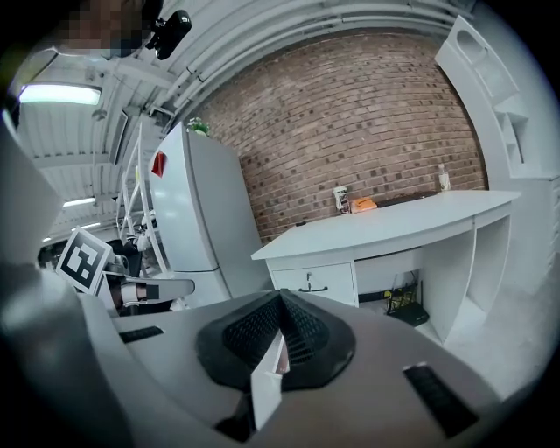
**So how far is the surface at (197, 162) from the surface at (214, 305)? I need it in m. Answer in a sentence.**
The distance from the surface at (197, 162) to the surface at (214, 305) is 0.786 metres.

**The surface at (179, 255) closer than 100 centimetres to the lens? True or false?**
True

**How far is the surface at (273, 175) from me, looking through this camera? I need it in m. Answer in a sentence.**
The range from the camera to the surface at (273, 175) is 1.006 metres.

